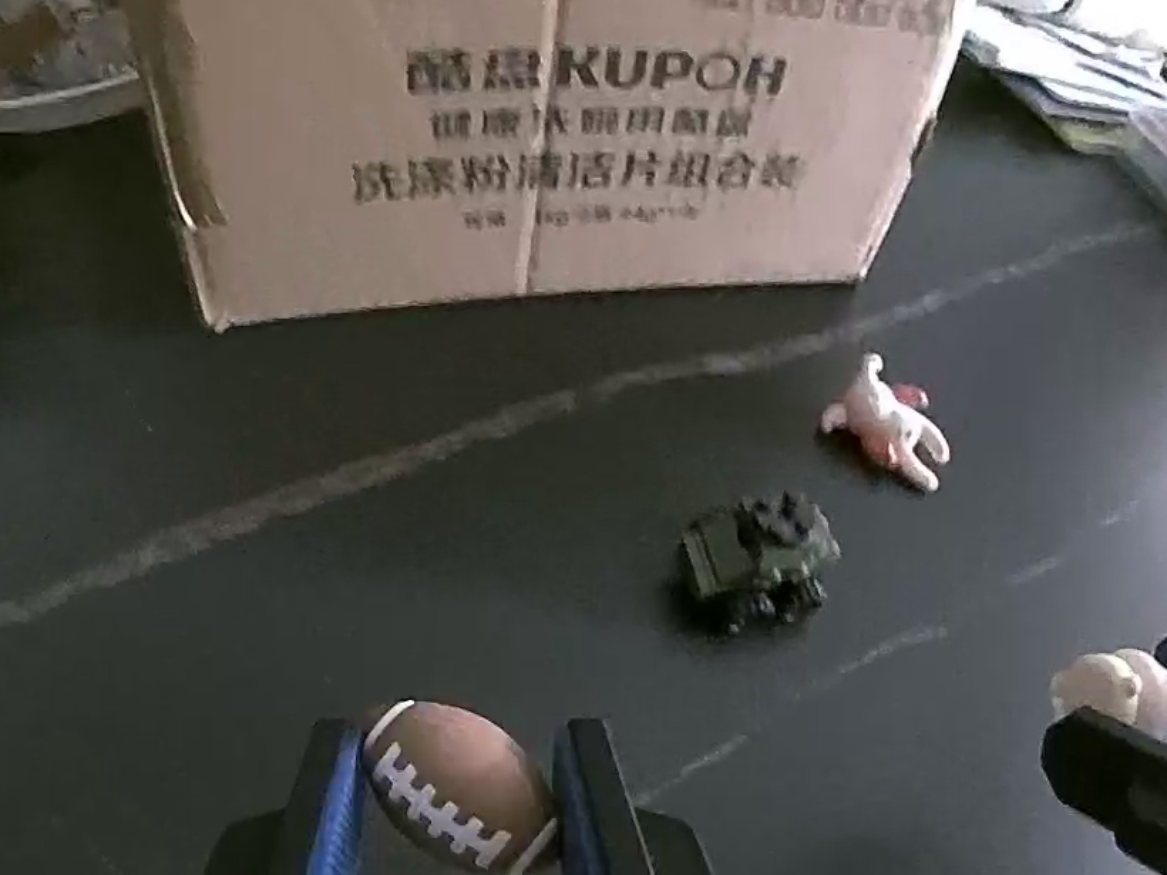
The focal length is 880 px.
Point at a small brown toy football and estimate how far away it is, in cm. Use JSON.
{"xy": [457, 787], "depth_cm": 10.8}
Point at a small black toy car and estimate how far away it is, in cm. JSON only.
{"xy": [750, 562], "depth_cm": 20.3}
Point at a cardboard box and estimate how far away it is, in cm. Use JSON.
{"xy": [466, 29], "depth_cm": 19.1}
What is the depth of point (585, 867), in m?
0.090
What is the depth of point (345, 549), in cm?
22.9
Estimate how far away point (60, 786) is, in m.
0.192
